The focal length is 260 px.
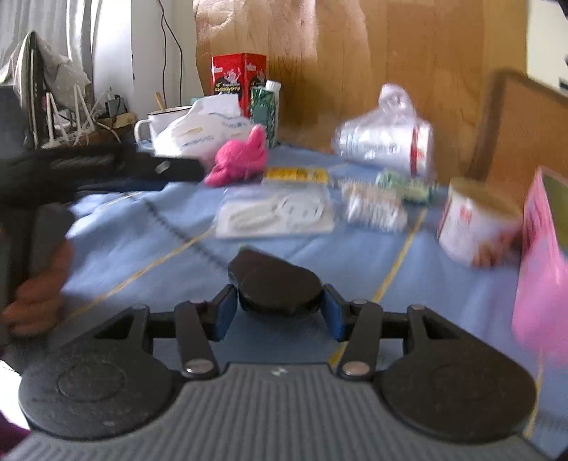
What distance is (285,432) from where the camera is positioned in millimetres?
36

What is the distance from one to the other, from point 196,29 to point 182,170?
0.630 m

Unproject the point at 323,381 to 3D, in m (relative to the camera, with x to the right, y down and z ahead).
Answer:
(0.010, 0.032, 0.048)

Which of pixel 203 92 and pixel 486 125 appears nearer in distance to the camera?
pixel 486 125

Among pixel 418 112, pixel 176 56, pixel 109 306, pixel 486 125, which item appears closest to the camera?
pixel 109 306

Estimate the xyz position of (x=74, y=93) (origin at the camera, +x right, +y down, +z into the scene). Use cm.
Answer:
(-59.4, -39.5, 53.1)

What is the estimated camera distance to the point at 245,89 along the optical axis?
439 mm

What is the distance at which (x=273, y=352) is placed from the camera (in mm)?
140

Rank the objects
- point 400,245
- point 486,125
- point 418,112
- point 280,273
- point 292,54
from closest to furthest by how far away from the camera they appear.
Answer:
1. point 280,273
2. point 400,245
3. point 486,125
4. point 418,112
5. point 292,54

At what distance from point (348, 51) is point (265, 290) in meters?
0.472

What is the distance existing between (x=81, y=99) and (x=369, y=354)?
851 millimetres

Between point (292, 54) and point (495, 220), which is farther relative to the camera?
point (292, 54)

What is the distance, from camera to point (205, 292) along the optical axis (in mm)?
178

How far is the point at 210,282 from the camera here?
18.7 cm

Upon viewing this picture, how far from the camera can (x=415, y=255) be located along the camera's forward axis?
20.6cm

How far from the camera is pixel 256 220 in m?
0.241

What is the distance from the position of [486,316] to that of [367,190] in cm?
16.3

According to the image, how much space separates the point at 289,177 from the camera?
0.320 meters

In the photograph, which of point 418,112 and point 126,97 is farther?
point 126,97

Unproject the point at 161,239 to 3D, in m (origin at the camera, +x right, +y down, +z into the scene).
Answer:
(-0.107, 0.010, 0.230)

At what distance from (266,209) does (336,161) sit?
0.677ft

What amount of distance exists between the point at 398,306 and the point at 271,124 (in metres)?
0.394

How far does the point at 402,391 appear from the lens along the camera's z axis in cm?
4.2
